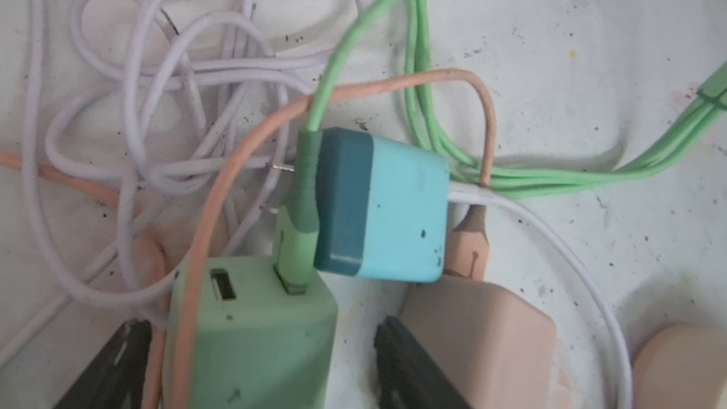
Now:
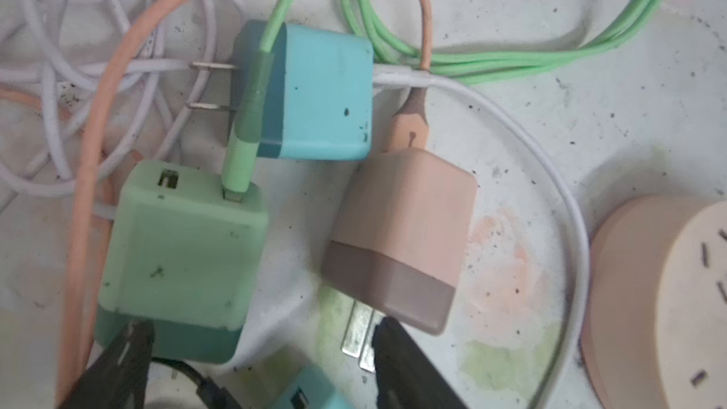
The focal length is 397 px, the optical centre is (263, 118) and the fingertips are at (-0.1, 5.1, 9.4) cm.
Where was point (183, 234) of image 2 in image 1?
[254, 354]
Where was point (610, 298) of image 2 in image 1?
out of view
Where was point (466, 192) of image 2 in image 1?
[547, 340]
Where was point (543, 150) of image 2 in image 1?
[588, 272]
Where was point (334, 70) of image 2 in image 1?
[414, 188]
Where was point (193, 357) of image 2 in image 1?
out of view
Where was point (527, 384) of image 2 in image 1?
out of view
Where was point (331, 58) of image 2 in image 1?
[412, 176]
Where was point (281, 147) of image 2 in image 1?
[360, 266]
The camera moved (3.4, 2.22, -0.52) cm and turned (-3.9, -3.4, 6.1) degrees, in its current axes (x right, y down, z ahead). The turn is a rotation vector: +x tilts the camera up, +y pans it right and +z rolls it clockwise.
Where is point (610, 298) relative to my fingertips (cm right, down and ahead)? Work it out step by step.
Match in image 1: out of view, so can't triangulate
Estimated depth ≈ 15.2 cm
Right of the camera ≈ 13.4 cm
Down from the camera ≈ 6.5 cm
Offset = (right, down, depth) − fingertips = (13.4, 6.5, 15.2) − (-0.1, 5.1, 9.4) = (13.5, 1.4, 5.8) cm
Between the fingers? no
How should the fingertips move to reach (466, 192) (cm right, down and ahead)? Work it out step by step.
Match in image 1: (547, 340)
Lens distortion: small
Corrected for the turn = (547, 340) rotated by (3.9, 3.4, -6.1) degrees = (595, 283)
Parallax in x = 595 − 466 = 129 px
Pixels from centre = 595 − 263 = 332 px
Depth = (focal length × move right − pixels from centre × move ahead) / parallax = (397 × 3.4 − 332 × (-0.52)) / 129 = (1349.8 − (-172.64)) / 129 = 1522.44 / 129 = 11.8 cm
Right of the camera = (x − centre x) × depth / focal length = (466 − 263) × 11.8 / 397 = 6.0 cm
Down from the camera = (y − centre y) × depth / focal length = (192 − 118) × 11.8 / 397 = 2.2 cm
Offset = (right, down, depth) − fingertips = (6.0, 2.2, 11.8) − (-0.1, 5.1, 9.4) = (6.1, -2.9, 2.4) cm
Between the fingers? no
